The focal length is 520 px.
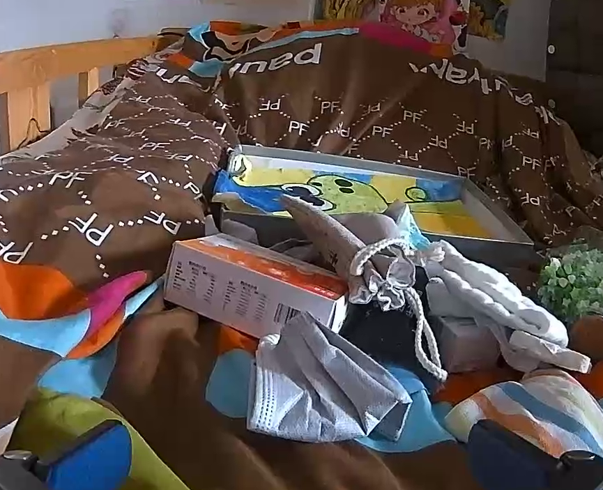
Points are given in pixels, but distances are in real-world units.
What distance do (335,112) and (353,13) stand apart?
62.7 centimetres

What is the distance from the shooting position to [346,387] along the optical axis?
0.271 m

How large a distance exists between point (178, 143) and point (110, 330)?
377 millimetres

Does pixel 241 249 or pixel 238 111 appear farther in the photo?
pixel 238 111

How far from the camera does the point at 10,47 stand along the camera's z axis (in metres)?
1.393

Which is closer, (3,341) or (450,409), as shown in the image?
(3,341)

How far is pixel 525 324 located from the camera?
13.95 inches

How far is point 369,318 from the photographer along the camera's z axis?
37.9 cm

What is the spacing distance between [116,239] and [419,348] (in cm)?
25.3

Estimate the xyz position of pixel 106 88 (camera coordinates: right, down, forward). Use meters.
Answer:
(-0.361, -0.298, 0.899)

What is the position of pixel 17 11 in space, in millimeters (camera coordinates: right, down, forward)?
(-880, -759, 1349)

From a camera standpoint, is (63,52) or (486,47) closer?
(63,52)

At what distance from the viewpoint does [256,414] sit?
25.1 centimetres

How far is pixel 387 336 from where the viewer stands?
36.7 cm

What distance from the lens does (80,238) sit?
15.13 inches

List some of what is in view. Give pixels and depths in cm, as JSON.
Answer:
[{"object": "striped cloth", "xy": [537, 412], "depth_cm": 28.8}, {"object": "picture tray", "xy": [362, 191], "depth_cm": 73.4}, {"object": "white knitted cloth", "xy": [496, 302], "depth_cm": 37.1}, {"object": "grey drawstring pouch", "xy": [387, 272], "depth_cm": 35.2}, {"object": "grey face mask", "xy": [322, 387], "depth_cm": 27.4}]

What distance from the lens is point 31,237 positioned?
363mm

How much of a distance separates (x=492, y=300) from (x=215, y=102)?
24.62 inches
